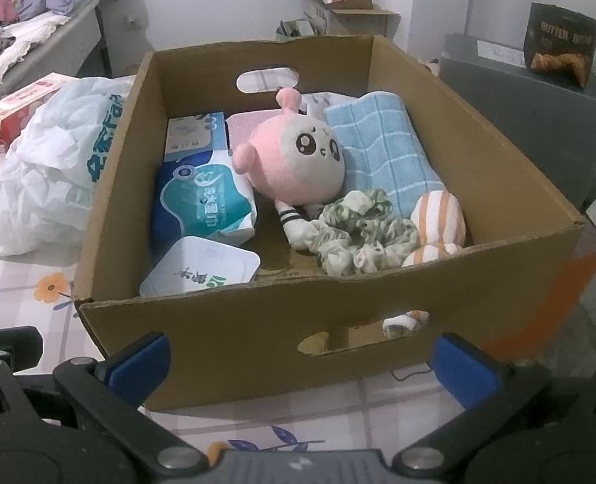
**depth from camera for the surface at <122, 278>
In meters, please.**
Maybe 0.228 m.

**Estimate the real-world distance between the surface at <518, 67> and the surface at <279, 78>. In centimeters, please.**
I'd say 91.5 cm.

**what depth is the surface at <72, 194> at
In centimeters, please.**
The surface at <72, 194> sits about 30.5 cm away.

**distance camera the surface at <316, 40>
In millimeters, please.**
Estimated at 477 mm.

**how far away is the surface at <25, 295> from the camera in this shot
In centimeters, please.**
The depth is 32.0 cm.

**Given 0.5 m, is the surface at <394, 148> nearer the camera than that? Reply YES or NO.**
YES

